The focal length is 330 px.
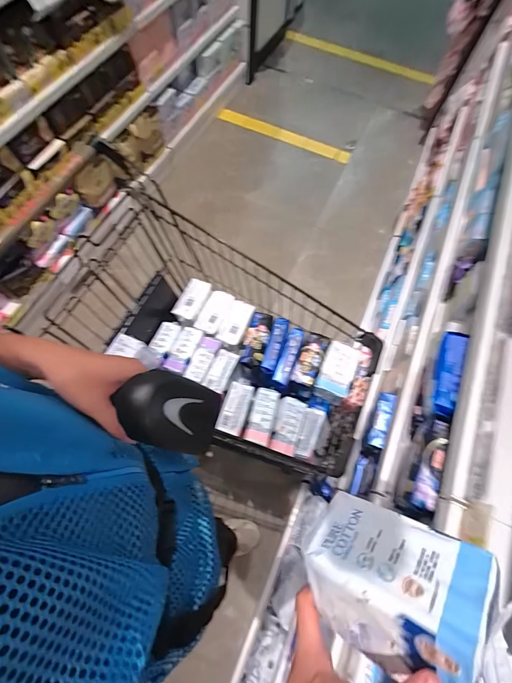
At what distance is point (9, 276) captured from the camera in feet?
4.303

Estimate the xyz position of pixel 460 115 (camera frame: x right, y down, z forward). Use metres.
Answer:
(1.049, -1.163, 1.674)

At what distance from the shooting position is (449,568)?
0.726 feet

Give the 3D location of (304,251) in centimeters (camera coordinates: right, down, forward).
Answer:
(26.8, -50.0, 180.2)

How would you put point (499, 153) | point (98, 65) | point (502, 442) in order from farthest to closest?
point (98, 65) → point (499, 153) → point (502, 442)

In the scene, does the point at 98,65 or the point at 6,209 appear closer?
the point at 6,209

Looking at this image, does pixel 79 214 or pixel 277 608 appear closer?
pixel 277 608

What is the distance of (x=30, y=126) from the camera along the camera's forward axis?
1.187 metres

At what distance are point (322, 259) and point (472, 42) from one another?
154.4 cm

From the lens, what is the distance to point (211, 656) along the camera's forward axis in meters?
1.120

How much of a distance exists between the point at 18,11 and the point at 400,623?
157.5 cm

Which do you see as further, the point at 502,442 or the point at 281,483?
the point at 281,483

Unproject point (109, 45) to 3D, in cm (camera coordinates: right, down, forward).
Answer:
(-61.0, -123.1, 135.3)

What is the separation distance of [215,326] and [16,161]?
3.417 feet

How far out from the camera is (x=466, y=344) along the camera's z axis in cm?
58.7

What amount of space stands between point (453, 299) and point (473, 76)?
174.5cm

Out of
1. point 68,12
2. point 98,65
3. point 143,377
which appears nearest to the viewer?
point 143,377

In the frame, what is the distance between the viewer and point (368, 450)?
2.770 ft

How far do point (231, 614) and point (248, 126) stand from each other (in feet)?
9.567

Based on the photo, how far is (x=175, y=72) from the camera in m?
1.837

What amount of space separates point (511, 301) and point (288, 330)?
453mm

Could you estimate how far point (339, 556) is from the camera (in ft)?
0.808

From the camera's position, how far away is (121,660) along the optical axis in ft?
0.730
